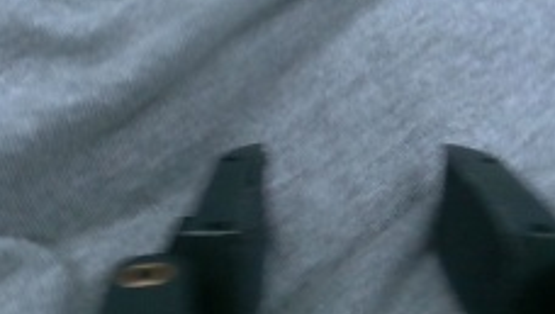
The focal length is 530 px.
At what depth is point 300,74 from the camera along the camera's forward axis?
0.363 feet

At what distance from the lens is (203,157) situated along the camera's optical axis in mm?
104

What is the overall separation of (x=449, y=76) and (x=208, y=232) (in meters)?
0.062

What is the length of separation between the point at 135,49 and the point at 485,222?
74 millimetres

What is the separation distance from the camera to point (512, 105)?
0.105 m

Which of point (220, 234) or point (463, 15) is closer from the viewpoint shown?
point (220, 234)

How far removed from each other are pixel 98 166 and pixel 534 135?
0.279ft

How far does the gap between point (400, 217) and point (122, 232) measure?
5.2cm

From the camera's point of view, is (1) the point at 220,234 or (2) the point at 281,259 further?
(2) the point at 281,259

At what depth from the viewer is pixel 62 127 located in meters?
0.101

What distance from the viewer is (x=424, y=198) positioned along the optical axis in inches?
3.85

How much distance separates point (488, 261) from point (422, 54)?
4.9 centimetres

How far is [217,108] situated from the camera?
107mm

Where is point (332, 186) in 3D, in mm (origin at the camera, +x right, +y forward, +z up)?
(10, 98, -5)

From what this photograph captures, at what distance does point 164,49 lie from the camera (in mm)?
107

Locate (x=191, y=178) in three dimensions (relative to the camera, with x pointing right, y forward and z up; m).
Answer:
(-0.017, 0.103, -0.004)

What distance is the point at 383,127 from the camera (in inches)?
4.00

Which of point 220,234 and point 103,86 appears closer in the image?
point 220,234

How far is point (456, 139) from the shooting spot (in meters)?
0.102

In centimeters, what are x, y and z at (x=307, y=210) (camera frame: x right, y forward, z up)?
(0.6, 9.7, -1.0)

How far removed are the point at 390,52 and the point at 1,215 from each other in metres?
0.082
